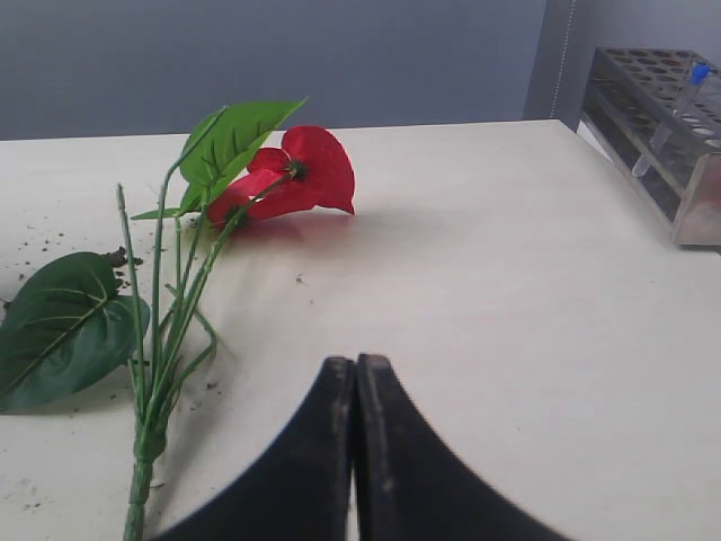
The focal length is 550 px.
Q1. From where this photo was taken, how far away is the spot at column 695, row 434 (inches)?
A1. 12.9 in.

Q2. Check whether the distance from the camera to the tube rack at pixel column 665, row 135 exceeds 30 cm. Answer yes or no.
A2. Yes.

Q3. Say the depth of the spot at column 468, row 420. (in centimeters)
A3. 33.3 cm.

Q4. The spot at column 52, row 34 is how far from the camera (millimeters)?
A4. 883 mm.

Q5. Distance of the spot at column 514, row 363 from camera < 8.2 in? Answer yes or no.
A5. No.

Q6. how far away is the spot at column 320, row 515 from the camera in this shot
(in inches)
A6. 2.5 in.

